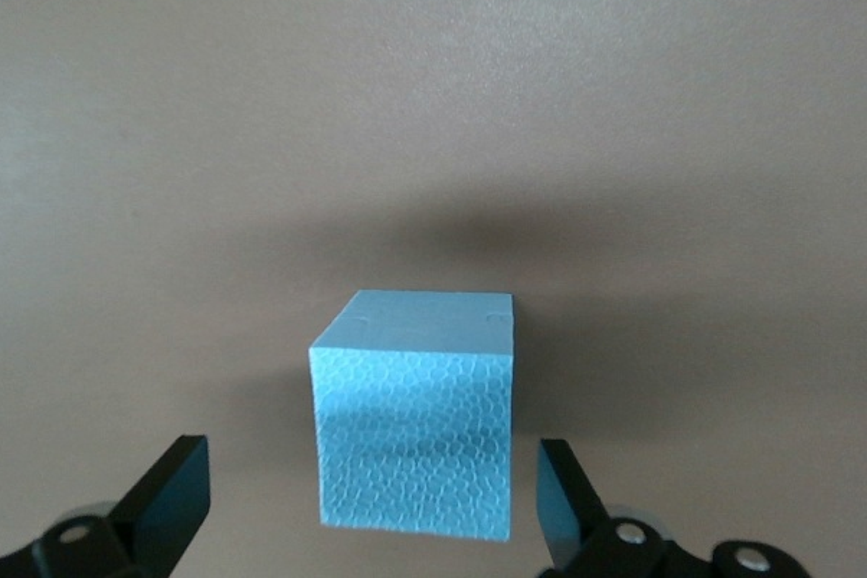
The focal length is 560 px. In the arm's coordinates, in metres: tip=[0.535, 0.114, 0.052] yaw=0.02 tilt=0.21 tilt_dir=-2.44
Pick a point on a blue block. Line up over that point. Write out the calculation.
Blue block: pixel (414, 427)
Where the gripper would land: (375, 449)
Offset right in the picture ≈ 0.011 m
Offset up in the picture ≈ 0.008 m
Picture right, in the arm's axes = (cos(yaw), sin(yaw)) = (cos(0.02), sin(0.02)) = (1.000, 0.020)
Picture up, in the arm's axes = (-sin(yaw), cos(yaw)) = (-0.020, 1.000)
Move = offset right · picture right + offset up · picture up = 0.011 · (1.000, 0.020) + 0.008 · (-0.020, 1.000) = (0.011, 0.008) m
Goal = tip + move = (0.535, 0.114) + (0.011, 0.008) = (0.546, 0.122) m
Length of the move = √(0.011² + 0.008²) = 0.014 m
Already lined up (within 0.02 m)? 0.014 < 0.02, so yes
